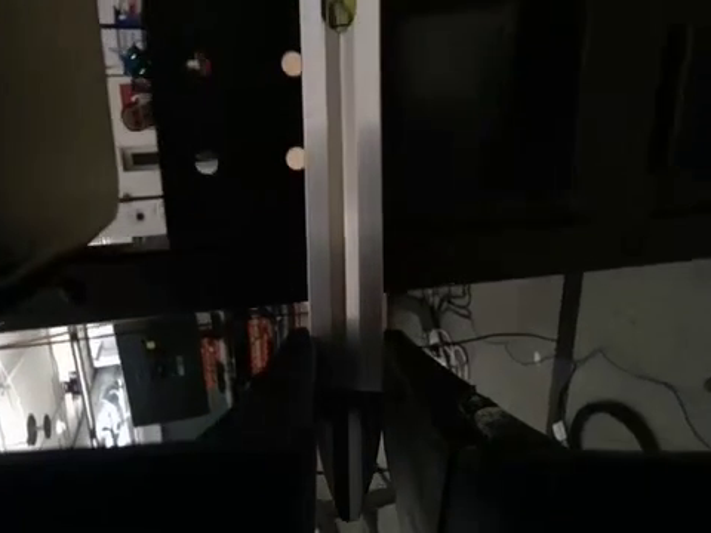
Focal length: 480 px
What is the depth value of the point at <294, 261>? It's 17.3 centimetres away.
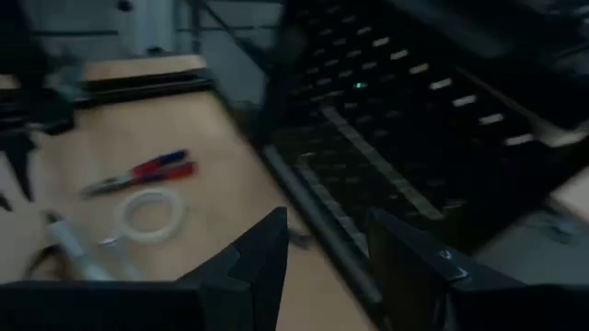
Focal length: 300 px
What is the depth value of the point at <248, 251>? It's 7.1 centimetres away.
